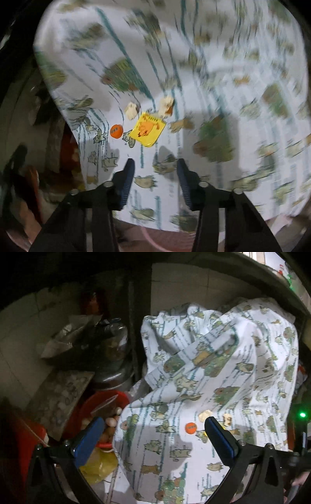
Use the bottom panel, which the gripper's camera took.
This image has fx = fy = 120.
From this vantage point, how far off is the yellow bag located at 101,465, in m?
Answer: Its depth is about 0.301 meters.
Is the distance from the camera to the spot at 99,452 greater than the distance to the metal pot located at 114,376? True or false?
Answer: False.
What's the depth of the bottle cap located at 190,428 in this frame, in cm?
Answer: 28.5 centimeters from the camera.
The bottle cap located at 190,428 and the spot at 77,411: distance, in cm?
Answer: About 39.7 centimeters apart.
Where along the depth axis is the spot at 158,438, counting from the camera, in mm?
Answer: Roughly 270 millimeters from the viewpoint.
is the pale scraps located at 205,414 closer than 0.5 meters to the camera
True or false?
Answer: True.
